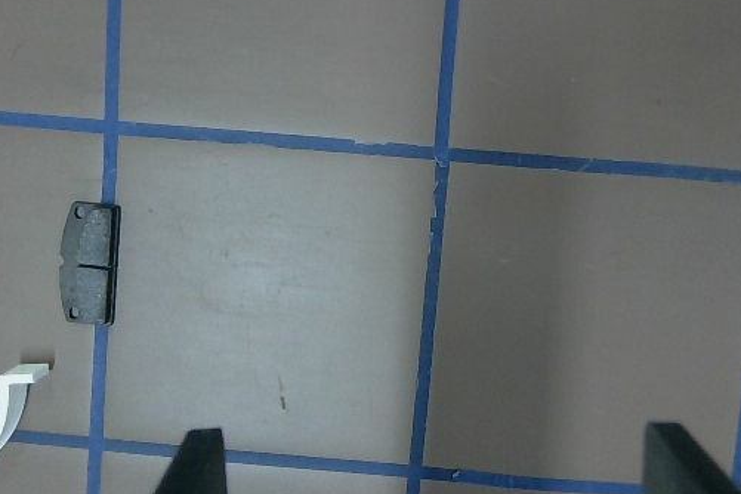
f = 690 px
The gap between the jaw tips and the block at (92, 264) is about 0.402 m.
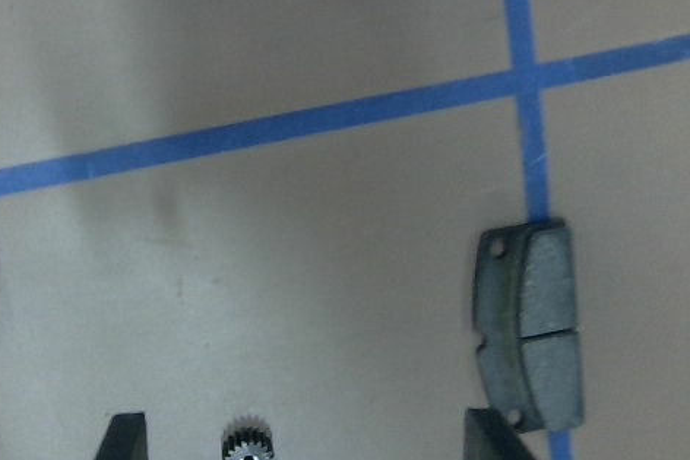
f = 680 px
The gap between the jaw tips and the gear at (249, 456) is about 0.124 m.
